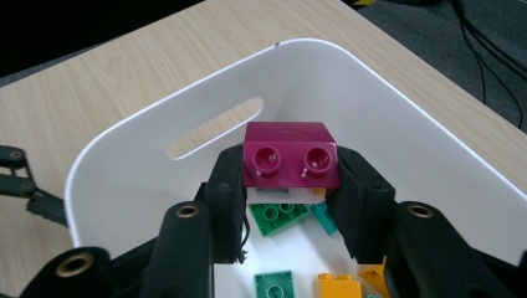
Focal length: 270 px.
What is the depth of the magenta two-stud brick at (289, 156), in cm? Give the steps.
Physical size ≈ 3.2 cm
Opposite edges: (242, 156), (337, 156)
Size in pixels = 337 - 242 = 95 px
Distance from the camera = focal length · physical size / size in pixels = 270 · 3.2 / 95 = 9.1 cm
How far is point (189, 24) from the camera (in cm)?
41.0
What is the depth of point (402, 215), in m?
0.07
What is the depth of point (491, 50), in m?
1.22
